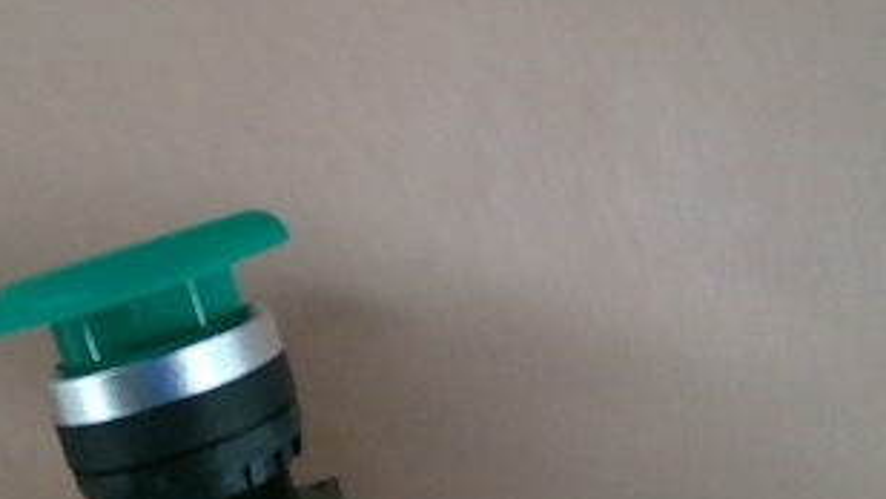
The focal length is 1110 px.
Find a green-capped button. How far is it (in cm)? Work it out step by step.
Pixel: (150, 296)
Edges: (123, 248), (156, 352)
Apparent size = sqrt((156 - 123)^2 + (352 - 248)^2) = 109 px
Physical size: about 1.3 cm
Depth = focal length * physical size / apparent size = 1110 * 1.3 / 109 = 13.2 cm
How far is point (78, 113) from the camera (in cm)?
25.8
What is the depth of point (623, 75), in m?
0.25
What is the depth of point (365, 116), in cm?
25.4
